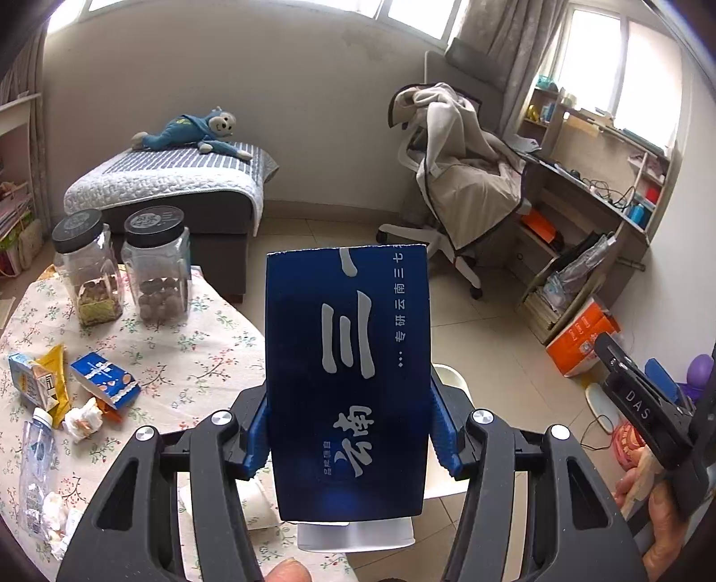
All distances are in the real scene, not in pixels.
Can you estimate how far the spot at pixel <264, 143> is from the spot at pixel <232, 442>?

Roughly 121.7 centimetres.

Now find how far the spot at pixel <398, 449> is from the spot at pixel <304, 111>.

I get 123.7 centimetres.

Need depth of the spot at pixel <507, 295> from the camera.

Roughly 129.4 centimetres from the viewpoint.

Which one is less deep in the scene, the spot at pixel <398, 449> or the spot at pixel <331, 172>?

The spot at pixel <398, 449> is closer.

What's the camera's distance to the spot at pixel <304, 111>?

Depth: 96.9 centimetres.

